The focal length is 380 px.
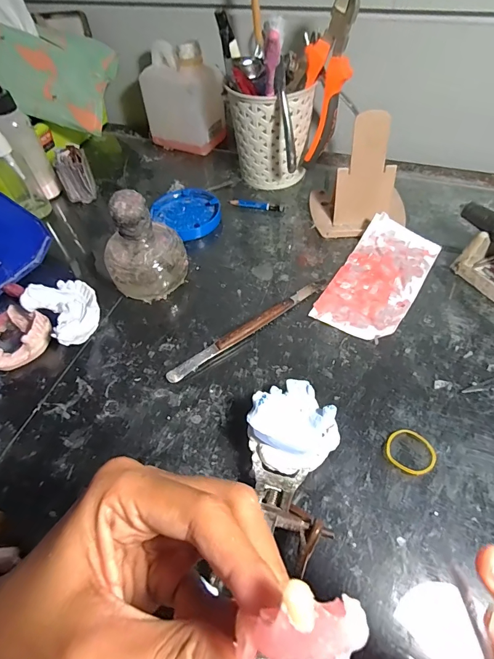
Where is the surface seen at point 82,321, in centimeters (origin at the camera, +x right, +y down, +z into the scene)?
(-14.6, -0.7, 33.7)

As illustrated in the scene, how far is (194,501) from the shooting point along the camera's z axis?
122 millimetres

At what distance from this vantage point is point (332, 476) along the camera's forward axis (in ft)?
0.869

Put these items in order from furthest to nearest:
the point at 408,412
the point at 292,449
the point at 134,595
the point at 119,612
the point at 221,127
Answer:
the point at 221,127, the point at 408,412, the point at 292,449, the point at 134,595, the point at 119,612

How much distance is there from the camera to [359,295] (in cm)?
35.7

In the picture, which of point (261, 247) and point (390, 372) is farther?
point (261, 247)

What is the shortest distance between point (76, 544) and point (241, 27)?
555mm

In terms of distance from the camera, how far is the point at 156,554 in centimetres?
14.8

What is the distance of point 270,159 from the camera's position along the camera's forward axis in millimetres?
434

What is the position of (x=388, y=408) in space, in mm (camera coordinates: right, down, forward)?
(109, 61, 292)

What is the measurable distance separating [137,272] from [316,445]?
21.5cm

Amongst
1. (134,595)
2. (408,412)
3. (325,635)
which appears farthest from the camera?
(408,412)

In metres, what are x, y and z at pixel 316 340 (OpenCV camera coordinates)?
(0.061, 0.010, 0.332)

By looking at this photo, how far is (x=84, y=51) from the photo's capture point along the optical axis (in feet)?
1.581

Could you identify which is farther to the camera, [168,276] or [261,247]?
[261,247]

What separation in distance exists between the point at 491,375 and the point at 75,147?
49.8 centimetres

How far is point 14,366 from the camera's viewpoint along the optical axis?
33.2cm

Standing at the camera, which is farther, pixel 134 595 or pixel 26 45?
pixel 26 45

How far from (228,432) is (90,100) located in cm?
47.1

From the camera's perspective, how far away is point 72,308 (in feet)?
1.138

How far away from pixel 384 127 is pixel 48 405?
1.280 feet

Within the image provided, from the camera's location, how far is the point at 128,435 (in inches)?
11.53

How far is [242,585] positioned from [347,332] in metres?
0.256
